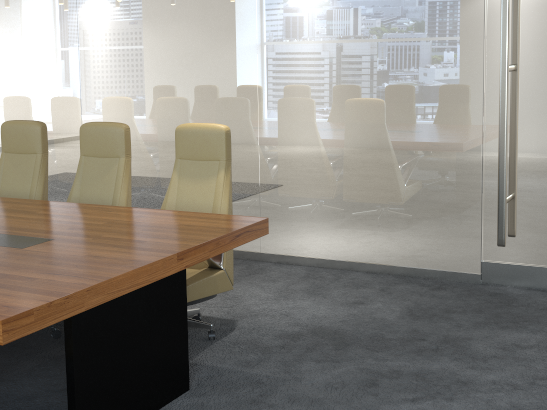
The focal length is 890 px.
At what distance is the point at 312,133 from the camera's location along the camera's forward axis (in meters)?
7.73

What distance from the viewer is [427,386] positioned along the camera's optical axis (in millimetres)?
5108

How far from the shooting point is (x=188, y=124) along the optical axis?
630 cm

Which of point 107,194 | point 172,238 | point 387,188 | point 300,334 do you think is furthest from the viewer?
point 387,188

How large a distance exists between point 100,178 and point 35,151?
2.24 ft

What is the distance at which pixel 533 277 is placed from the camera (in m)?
7.11

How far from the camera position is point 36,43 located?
8.92 meters

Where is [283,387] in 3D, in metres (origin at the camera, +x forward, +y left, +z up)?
(5.11, -0.05, -1.04)

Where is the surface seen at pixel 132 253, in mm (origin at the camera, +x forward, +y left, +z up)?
(4496, 717, -246)

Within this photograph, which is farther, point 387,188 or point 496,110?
point 387,188

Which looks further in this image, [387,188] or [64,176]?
[64,176]

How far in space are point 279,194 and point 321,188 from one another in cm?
42

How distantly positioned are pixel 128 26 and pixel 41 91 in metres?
1.28

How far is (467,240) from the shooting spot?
728 cm

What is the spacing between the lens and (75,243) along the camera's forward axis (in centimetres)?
475

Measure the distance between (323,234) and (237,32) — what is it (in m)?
1.96

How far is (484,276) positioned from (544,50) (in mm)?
1850

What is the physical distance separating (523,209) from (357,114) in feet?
5.09

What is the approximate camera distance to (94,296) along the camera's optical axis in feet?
12.8

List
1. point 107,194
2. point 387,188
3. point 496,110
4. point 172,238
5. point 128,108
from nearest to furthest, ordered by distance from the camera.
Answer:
point 172,238 → point 107,194 → point 496,110 → point 387,188 → point 128,108

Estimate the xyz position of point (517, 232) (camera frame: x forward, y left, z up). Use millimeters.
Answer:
(7128, -1928, -214)

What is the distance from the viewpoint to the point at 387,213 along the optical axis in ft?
24.8

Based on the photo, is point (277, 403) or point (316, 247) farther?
point (316, 247)
